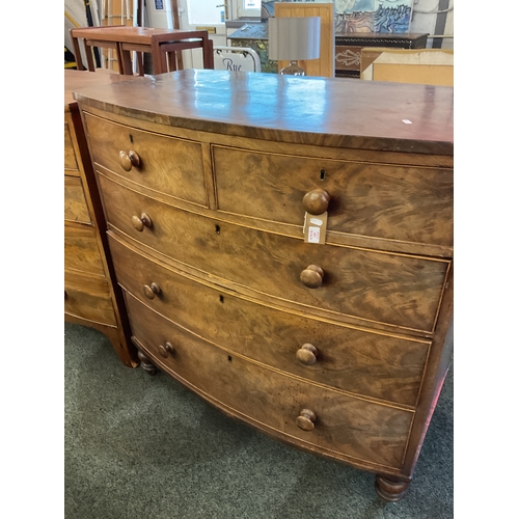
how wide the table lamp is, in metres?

0.29

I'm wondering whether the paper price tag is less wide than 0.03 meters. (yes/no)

no

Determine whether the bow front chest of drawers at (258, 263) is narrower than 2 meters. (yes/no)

yes

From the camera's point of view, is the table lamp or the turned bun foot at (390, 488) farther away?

table lamp

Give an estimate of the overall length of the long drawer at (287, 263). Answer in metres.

0.93

